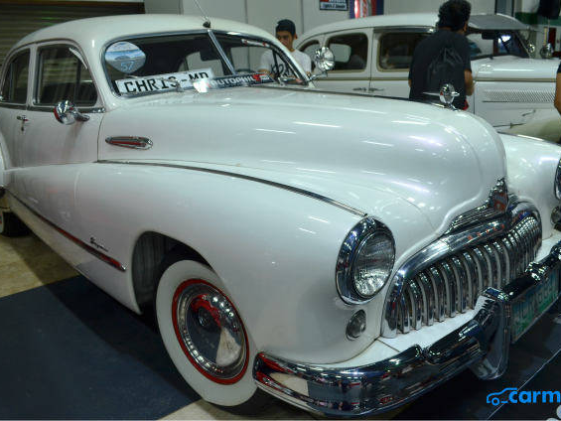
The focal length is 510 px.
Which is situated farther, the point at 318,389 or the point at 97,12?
the point at 97,12

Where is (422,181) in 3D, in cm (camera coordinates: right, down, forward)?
(49, -10, 176)

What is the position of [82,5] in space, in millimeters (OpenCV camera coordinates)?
(-2560, -2658, 6706)

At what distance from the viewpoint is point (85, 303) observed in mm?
2889

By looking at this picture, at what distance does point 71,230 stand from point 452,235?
171 centimetres

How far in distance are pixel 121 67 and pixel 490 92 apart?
3.79 m

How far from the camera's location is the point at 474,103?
16.8 ft

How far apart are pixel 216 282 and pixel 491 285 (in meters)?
0.96

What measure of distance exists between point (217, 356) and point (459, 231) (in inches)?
37.6

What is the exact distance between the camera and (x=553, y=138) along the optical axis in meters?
3.57

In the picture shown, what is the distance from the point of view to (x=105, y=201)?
2.10 m

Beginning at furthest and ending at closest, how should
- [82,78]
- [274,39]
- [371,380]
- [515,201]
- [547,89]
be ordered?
[547,89]
[274,39]
[82,78]
[515,201]
[371,380]

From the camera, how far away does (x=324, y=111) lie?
200 centimetres

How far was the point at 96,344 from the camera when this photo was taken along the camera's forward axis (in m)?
2.47

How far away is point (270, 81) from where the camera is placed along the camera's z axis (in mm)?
2956

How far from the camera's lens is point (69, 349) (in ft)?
7.99

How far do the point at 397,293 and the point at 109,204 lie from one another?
120 centimetres

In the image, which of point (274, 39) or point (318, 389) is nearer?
point (318, 389)

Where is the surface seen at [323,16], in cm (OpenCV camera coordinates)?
(68, -307, 812)

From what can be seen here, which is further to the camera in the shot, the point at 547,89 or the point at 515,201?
the point at 547,89

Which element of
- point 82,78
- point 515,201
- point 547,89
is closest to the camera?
point 515,201

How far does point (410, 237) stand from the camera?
5.19 ft

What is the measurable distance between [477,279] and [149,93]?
5.58 feet
